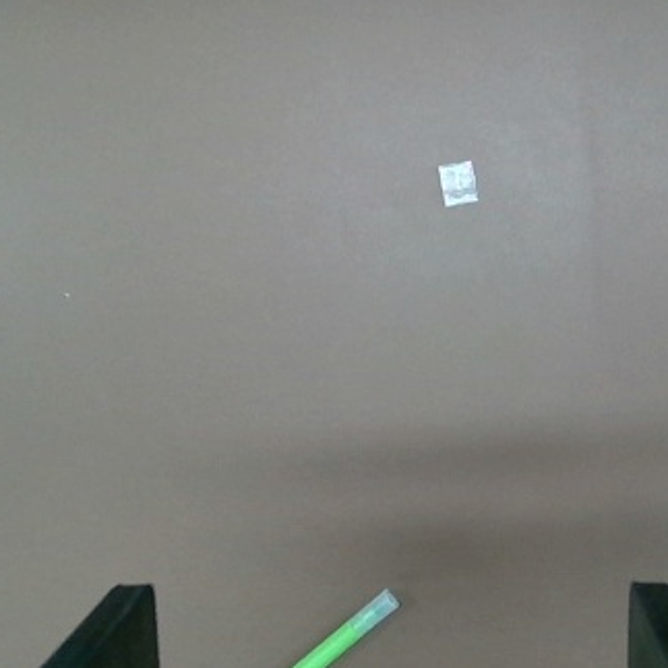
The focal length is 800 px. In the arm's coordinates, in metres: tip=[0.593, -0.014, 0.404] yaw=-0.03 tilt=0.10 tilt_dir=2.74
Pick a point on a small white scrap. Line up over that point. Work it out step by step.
Small white scrap: pixel (453, 176)
Spot straight below the gripper: (483, 354)
Offset right in the image ≈ -0.019 m
Offset up in the image ≈ 0.126 m
Image right, in the arm's axes = (cos(yaw), sin(yaw)) = (cos(-0.03), sin(-0.03)) = (1.000, -0.030)
Image up, in the arm's axes = (-sin(yaw), cos(yaw)) = (0.030, 1.000)
Move = offset right · image right + offset up · image up = -0.019 · (1.000, -0.030) + 0.126 · (0.030, 1.000) = (-0.015, 0.127) m
Goal = tip + move = (0.593, -0.014) + (-0.015, 0.127) = (0.578, 0.113) m
Length of the move = √((-0.015)² + 0.127²) = 0.128 m
Lined up already (within 0.02 m)? 0.128 ≥ 0.02, so no
